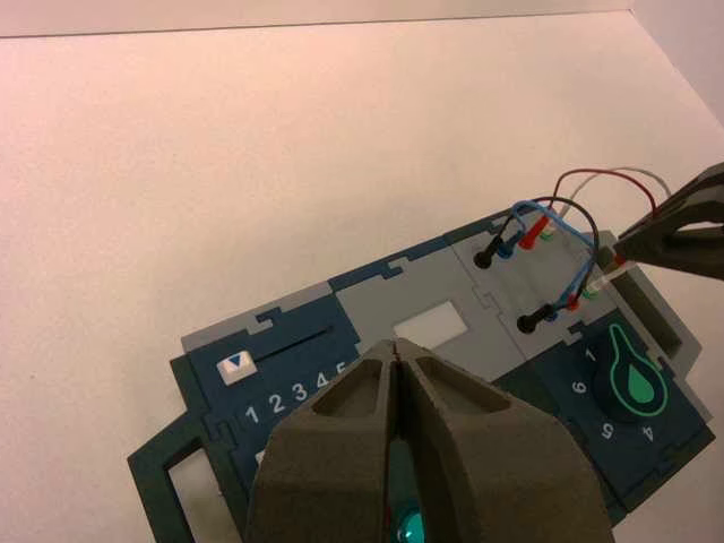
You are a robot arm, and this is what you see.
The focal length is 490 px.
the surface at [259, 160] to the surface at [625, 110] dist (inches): 19.4
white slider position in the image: [236, 364]
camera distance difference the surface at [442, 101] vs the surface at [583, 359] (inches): 9.0
